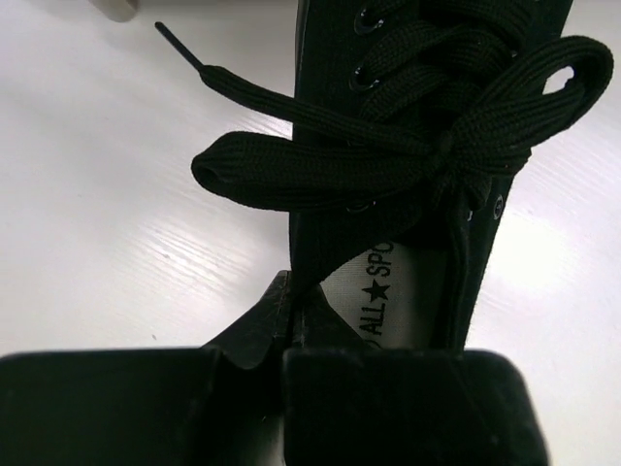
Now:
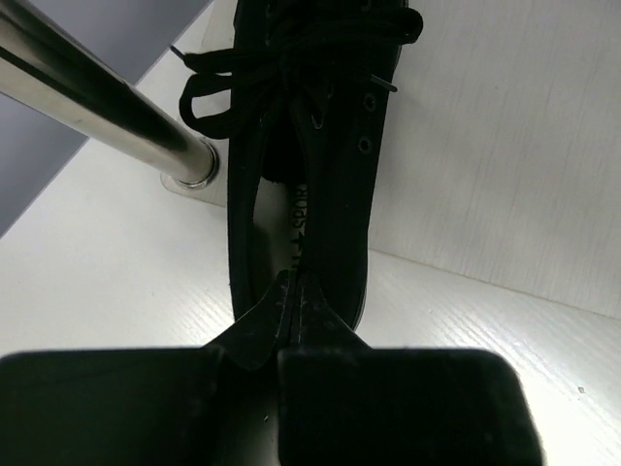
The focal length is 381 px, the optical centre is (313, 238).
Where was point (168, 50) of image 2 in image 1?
out of view
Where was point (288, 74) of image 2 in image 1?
moved
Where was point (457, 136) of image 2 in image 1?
out of view
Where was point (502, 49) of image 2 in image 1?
out of view
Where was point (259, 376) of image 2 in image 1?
on the gripper
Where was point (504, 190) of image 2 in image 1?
out of view
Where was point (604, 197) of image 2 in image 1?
out of view
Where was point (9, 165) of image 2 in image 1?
out of view
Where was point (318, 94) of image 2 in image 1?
moved
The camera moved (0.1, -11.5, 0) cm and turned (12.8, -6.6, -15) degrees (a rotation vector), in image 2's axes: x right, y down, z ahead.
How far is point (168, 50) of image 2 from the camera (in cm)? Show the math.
Same point in image 1: out of view, so can't triangulate
Estimated depth: about 29.9 cm
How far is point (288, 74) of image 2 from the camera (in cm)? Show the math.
Same point in image 1: it moved, so can't triangulate
Estimated depth: about 16.1 cm
